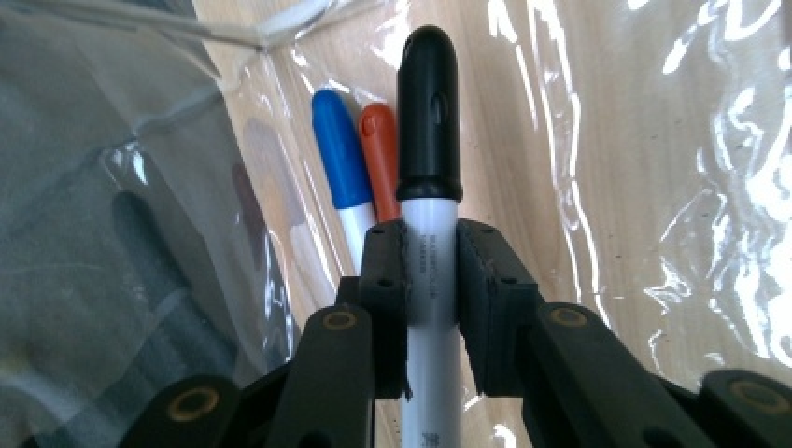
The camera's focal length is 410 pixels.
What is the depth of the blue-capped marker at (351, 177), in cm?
16.2
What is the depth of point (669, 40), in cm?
13.3
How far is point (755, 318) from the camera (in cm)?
14.7
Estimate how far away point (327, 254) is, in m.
0.186
